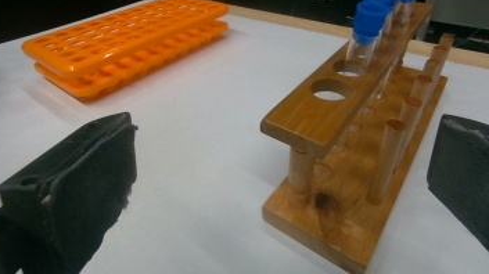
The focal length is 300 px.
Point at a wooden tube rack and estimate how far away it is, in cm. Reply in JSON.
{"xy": [319, 208], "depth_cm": 18.7}
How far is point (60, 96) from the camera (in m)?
0.344
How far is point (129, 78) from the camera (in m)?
0.369
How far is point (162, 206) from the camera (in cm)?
21.2
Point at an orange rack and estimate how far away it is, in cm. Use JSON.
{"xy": [100, 53], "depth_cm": 32.1}
